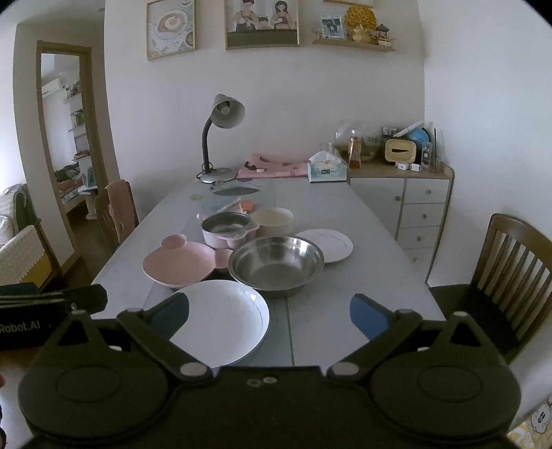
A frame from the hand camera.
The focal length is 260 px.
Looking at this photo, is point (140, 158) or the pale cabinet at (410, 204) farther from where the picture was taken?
Point (140, 158).
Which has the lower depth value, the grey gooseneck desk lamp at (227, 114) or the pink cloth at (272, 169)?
The grey gooseneck desk lamp.
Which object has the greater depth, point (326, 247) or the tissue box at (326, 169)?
The tissue box at (326, 169).
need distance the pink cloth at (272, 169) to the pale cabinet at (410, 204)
71.3 centimetres.
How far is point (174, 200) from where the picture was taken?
98.3 centimetres.
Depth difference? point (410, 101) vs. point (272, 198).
25.0 centimetres.
